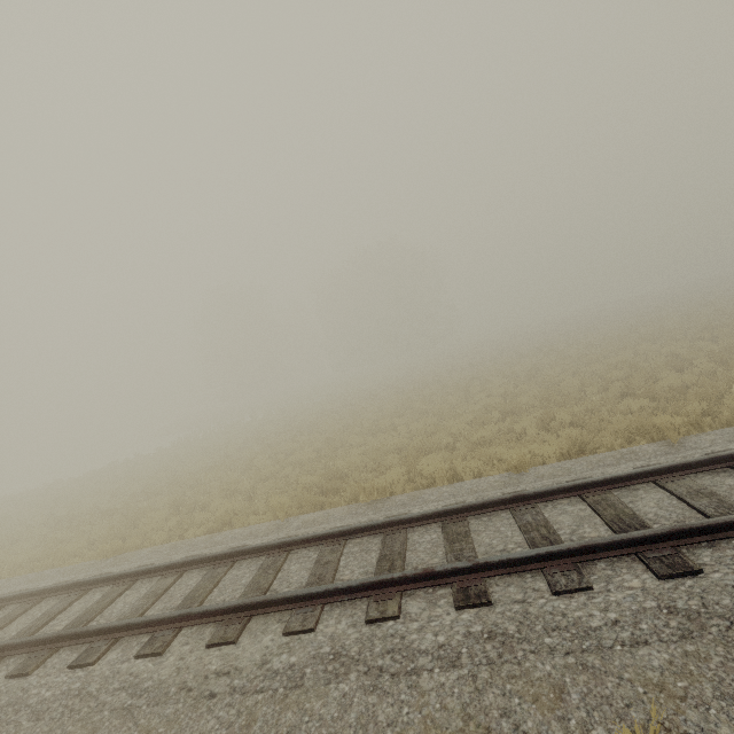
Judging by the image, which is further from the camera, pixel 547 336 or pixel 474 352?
pixel 474 352

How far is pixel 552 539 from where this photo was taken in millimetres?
4891

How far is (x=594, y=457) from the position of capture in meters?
7.38

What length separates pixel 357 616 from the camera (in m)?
4.56

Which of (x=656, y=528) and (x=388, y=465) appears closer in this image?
(x=656, y=528)

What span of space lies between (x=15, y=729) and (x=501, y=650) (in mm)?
5895

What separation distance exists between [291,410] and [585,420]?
972 inches

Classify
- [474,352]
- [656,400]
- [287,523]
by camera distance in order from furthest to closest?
[474,352]
[656,400]
[287,523]

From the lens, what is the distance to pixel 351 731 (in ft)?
11.0

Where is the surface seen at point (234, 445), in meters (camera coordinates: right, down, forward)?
(-7.48, 4.44, 20.72)

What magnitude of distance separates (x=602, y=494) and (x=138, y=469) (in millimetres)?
23611

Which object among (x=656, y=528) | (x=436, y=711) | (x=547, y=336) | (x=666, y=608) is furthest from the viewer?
(x=547, y=336)

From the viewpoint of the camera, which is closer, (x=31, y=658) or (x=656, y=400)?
(x=31, y=658)

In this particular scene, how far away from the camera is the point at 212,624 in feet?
17.0

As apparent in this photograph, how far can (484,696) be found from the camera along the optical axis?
332cm

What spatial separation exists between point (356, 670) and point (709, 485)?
5.37m

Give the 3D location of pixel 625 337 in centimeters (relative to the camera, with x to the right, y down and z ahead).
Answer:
(1504, -170, 2134)

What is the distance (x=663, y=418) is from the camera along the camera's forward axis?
708 centimetres

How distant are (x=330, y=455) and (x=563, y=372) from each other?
11.8 metres

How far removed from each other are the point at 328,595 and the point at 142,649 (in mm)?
2633

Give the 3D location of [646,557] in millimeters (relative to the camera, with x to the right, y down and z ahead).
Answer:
(3148, 2152, 4137)
